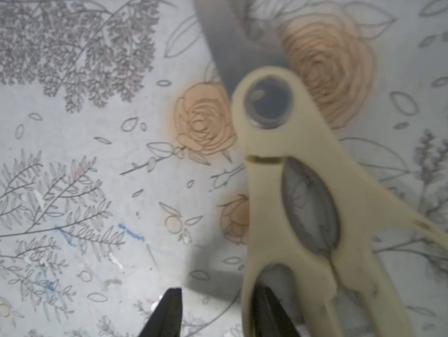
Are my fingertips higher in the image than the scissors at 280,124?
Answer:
no
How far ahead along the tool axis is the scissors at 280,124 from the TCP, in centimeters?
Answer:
1.2
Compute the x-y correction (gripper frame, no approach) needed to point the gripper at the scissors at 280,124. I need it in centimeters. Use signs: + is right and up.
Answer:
2.0, 6.5
